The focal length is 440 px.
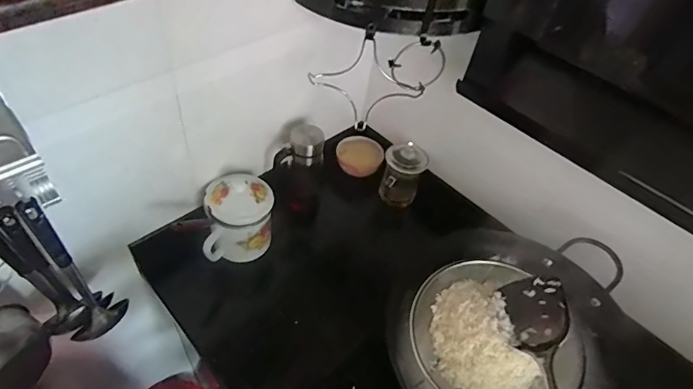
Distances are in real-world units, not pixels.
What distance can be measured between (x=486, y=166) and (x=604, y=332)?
1.456ft

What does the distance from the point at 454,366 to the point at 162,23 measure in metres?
0.58

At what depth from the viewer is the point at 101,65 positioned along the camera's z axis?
1.788 feet

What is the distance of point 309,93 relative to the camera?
0.85 metres

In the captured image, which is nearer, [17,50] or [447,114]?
[17,50]

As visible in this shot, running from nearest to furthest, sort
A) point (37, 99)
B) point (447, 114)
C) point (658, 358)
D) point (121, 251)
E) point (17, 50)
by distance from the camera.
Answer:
point (17, 50), point (37, 99), point (658, 358), point (121, 251), point (447, 114)

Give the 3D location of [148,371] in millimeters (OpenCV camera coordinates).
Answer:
(-552, 493, 1158)

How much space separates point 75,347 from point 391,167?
82.1 cm

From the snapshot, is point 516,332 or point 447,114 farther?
point 447,114

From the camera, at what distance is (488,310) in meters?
0.59

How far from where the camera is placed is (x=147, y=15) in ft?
1.80

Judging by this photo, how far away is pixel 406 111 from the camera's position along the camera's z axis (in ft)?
3.32

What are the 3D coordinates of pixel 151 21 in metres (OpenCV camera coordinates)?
(-0.249, -0.220, 0.555)

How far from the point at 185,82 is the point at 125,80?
9.7 cm

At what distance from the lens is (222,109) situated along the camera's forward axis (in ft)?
2.47

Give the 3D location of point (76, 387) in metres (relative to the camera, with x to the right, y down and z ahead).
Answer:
(-0.666, 0.476, 1.011)

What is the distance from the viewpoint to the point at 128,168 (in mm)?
690

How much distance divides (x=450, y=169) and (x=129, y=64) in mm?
725

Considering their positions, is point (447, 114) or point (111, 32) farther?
point (447, 114)

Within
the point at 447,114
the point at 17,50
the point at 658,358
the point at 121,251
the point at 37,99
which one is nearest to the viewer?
the point at 17,50

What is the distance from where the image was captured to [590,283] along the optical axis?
0.73 meters

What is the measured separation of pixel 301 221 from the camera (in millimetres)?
1018

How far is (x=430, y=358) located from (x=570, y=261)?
12.66 inches
